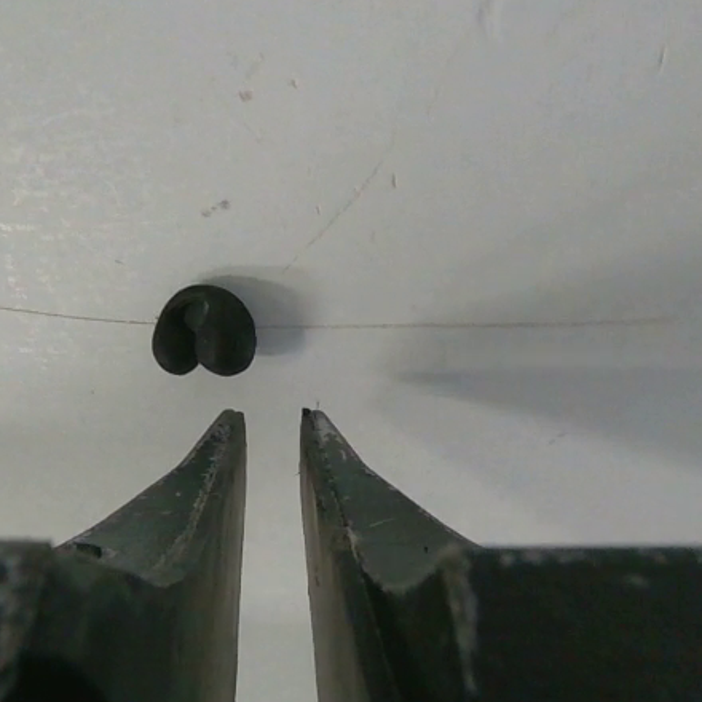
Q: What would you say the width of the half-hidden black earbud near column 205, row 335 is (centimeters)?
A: 2.5
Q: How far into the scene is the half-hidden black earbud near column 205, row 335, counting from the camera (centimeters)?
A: 16.6
